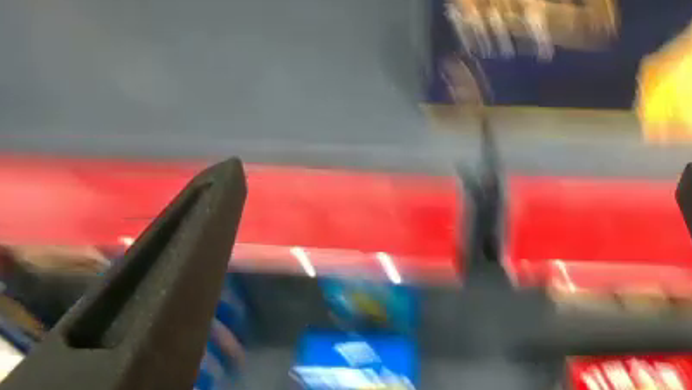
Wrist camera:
Question: Which has the lower depth value, the surface at 230,335 or the surface at 458,220?
Answer: the surface at 458,220

Question: How far from the camera would you say the point @ 396,214 is?
Answer: around 230 mm

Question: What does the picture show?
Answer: A blurry view past dark gripper fingers of a red horizontal band, with a grey surface above it and colorful packages around it.

Question: Between the surface at 330,237 and the surface at 7,337, which is further from where the shot was taken?
Answer: the surface at 7,337

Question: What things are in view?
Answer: Dark gripper fingers, red band, grey surface, colorful packages

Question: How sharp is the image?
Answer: Heavily blurred, except the nearby gripper

